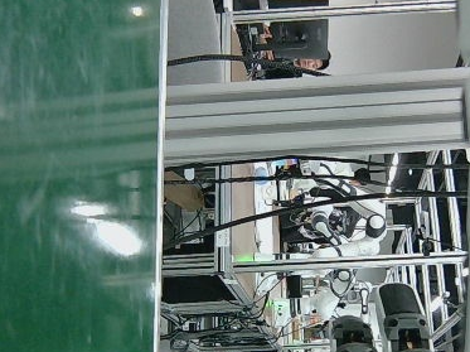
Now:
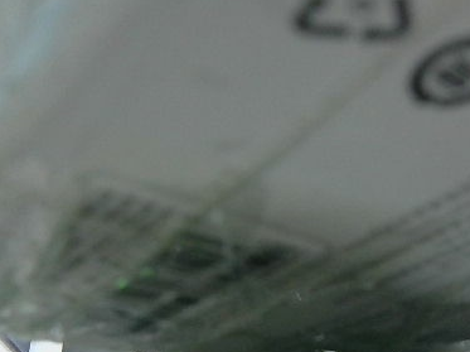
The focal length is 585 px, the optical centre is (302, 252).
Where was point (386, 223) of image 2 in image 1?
out of view
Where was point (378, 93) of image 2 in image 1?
out of view
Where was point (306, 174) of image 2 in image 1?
out of view
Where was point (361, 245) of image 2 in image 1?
out of view
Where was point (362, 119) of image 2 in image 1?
out of view
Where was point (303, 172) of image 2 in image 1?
out of view
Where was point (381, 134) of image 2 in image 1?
out of view
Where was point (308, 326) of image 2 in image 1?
out of view
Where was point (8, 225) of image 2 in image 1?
out of view
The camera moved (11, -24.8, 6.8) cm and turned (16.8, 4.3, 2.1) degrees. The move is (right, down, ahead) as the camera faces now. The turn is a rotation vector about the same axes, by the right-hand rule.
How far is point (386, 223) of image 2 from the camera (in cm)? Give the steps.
In image 1: out of view, so can't triangulate
Depth ≈ 6.9 cm
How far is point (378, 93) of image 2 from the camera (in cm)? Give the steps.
In image 1: out of view, so can't triangulate
Depth ≈ 5.2 cm
